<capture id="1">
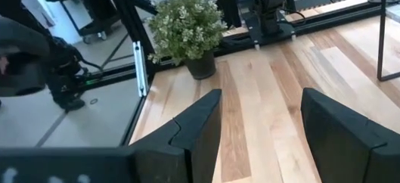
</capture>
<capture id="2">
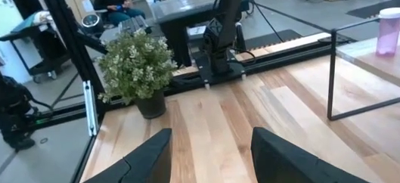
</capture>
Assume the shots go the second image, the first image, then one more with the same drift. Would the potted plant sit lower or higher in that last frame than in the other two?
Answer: higher
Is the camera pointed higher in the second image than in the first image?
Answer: yes
